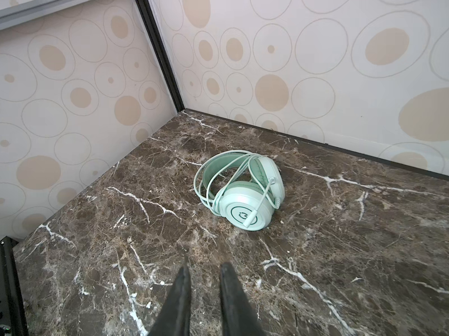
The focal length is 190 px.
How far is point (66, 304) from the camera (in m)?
0.389
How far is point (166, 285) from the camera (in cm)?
36.4
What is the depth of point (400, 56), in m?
0.338
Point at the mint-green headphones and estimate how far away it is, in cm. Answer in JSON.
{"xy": [244, 201], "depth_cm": 33.6}
